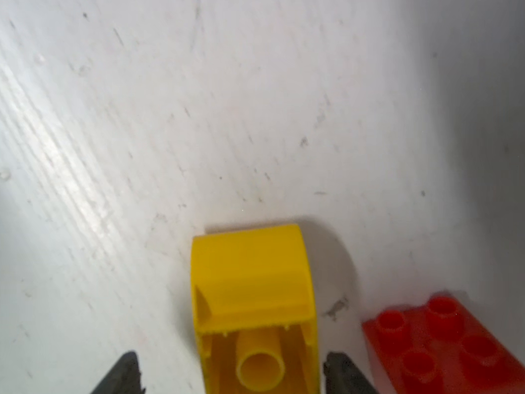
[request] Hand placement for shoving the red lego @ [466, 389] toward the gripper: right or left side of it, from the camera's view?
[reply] right
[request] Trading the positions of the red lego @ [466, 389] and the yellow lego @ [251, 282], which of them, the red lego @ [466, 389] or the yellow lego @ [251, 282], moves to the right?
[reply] the yellow lego
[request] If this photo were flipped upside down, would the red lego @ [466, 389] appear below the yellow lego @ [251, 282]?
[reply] no
